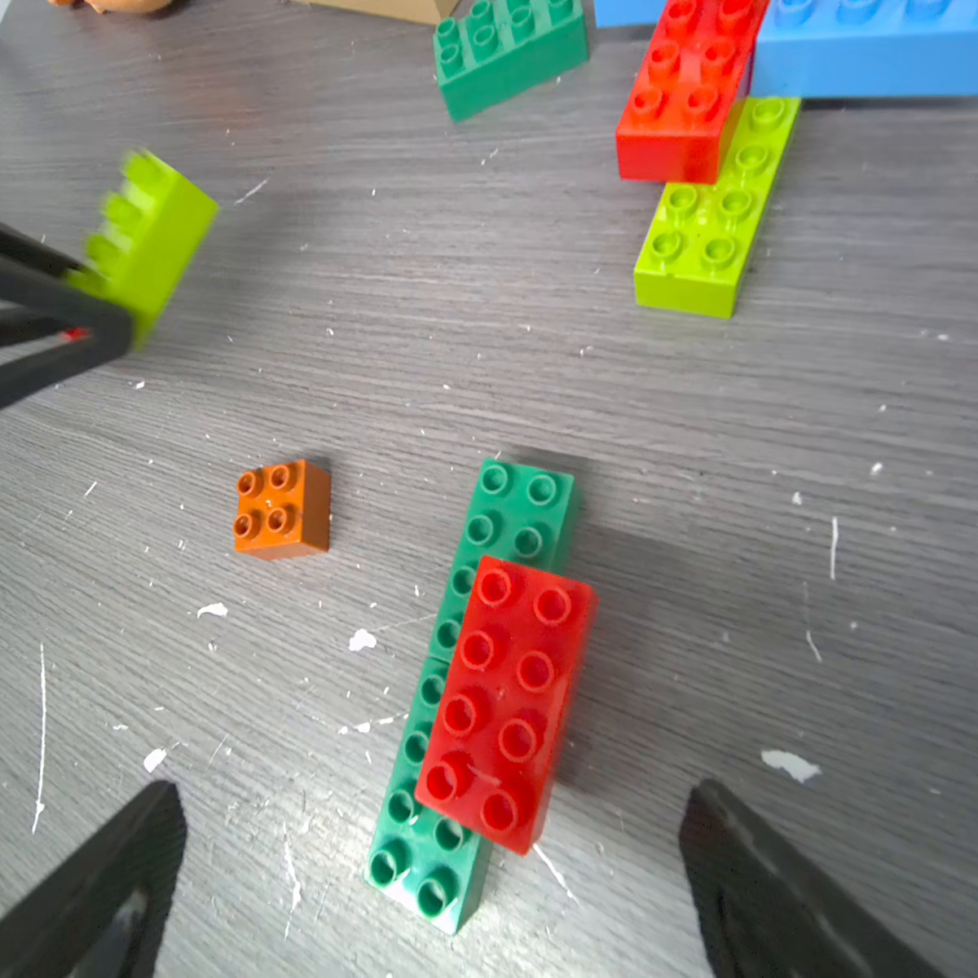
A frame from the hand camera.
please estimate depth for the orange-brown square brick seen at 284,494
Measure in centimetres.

around 21.5 centimetres

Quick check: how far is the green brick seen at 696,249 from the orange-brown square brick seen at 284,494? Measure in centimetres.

around 16.5 centimetres

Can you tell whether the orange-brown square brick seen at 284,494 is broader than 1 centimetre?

yes

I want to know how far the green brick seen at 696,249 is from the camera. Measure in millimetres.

around 174 millimetres

